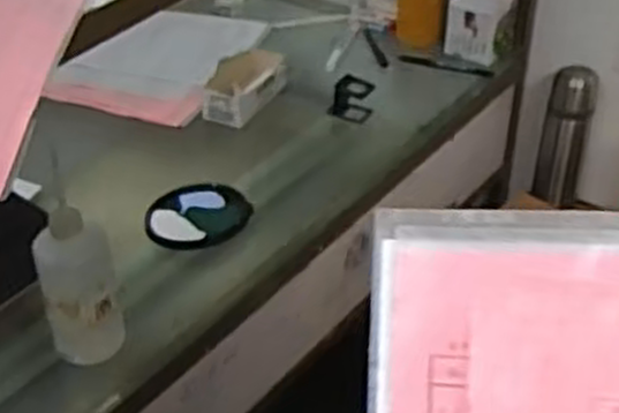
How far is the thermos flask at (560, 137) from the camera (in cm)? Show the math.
Opposite edges: (580, 65), (551, 207)
True size ~ 20.6 cm
Apparent size = sqrt((580 - 551)**2 + (207 - 65)**2) = 145 px
Focal length ~ 920 px
Depth = focal length * true size / apparent size = 920 * 20.6 / 145 = 130.7 cm
